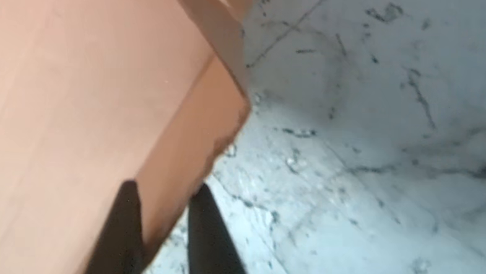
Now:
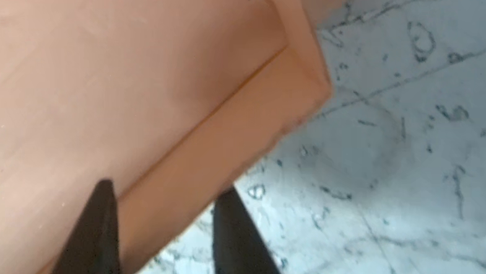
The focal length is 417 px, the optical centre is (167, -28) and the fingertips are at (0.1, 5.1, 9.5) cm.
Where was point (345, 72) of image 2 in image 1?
[269, 6]
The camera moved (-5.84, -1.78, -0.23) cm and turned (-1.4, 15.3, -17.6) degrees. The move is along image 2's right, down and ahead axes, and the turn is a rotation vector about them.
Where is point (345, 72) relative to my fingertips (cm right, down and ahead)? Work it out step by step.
Same point in image 1: (269, 6)
Lens distortion: small
Without the rotation = (269, 6) rotated by (1.4, -15.3, 17.6) degrees = (144, 7)
Disparity in x = 144 − 345 = -201 px
Pixels from centre = 144 − 167 = -23 px
Depth = (focal length × move right − pixels from centre × move ahead) ÷ disparity = (417 × (-5.84) − (-23) × (-0.23)) ÷ (-201) = (-2435.28 − 5.29) ÷ (-201) = -2440.57 ÷ (-201) = 12.1 cm
Right of the camera ≈ 5.2 cm
Down from the camera ≈ 2.7 cm
Offset = (right, down, depth) − fingertips = (5.2, 2.7, 12.1) − (0.1, 5.1, 9.5) = (5.1, -2.4, 2.6) cm
Is that point where the fingertips would close? no
